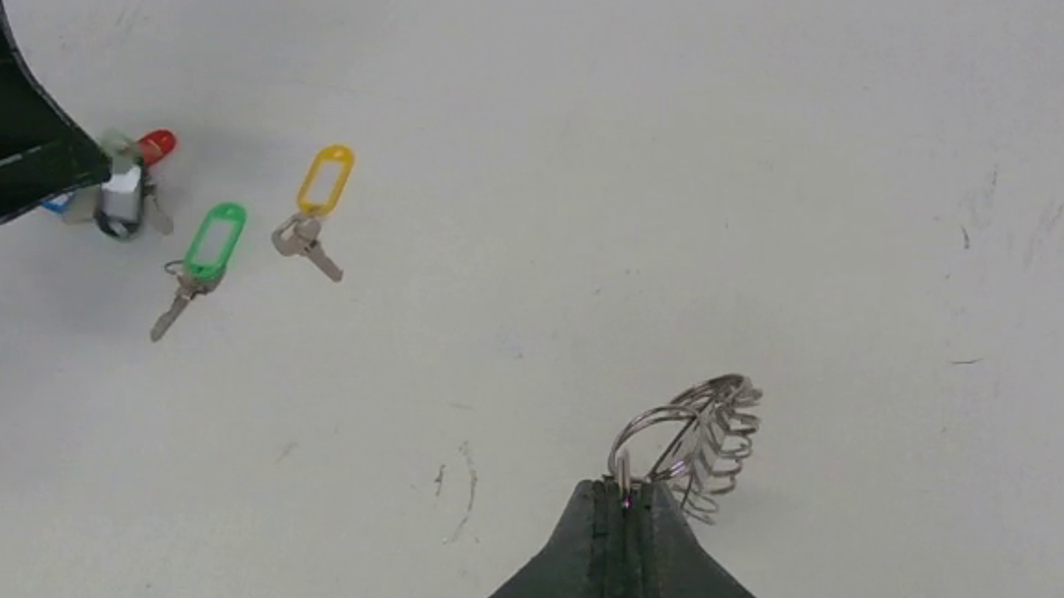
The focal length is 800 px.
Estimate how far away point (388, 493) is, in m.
0.368
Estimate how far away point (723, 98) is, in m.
0.444
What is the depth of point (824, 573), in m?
0.333
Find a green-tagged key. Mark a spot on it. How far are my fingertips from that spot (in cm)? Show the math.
Where the fingertips would meet: pixel (625, 495), depth ~ 14.9 cm
Green-tagged key: pixel (204, 263), depth ~ 43.2 cm
Forward = object depth - fingertip depth = 43.2 - 14.9 = 28.3 cm
Right of the fingertips ~ -23.2 cm
Down from the fingertips ~ -9.3 cm
Distance = sqrt(forward**2 + right**2 + down**2) = sqrt(28.3**2 + (-23.2)**2 + (-9.3)**2) = 37.8 cm
